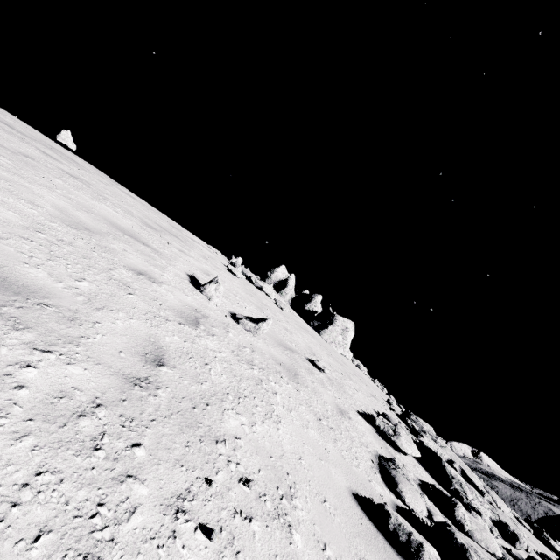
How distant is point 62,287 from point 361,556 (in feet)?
10.4

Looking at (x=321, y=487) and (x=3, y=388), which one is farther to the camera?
(x=321, y=487)

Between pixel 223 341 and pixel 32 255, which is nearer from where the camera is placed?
pixel 32 255

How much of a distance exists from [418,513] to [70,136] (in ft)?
52.4

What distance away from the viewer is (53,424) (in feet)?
4.42

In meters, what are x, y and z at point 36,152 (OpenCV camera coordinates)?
(-5.87, -3.07, 6.74)

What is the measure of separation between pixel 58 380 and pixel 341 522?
7.55ft

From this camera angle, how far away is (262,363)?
4.40 metres

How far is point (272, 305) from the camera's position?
13.1 metres

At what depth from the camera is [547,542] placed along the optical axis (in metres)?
10.8

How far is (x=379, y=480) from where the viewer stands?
3.50m

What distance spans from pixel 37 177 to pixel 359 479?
6775 mm

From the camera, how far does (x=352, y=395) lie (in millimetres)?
7312

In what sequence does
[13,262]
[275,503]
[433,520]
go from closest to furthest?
[275,503] < [13,262] < [433,520]

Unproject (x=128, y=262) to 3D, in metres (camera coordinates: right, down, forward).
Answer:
(-2.30, -0.27, 4.23)

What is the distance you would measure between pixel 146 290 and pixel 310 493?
2.98 metres

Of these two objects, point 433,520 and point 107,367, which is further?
point 433,520

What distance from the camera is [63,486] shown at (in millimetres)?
1155

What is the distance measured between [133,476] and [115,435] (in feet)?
0.82

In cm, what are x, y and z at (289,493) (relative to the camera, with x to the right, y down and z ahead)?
(7, 160, 210)

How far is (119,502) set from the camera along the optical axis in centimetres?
125

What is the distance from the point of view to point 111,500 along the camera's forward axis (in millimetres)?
1229

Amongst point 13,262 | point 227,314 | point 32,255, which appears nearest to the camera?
point 13,262
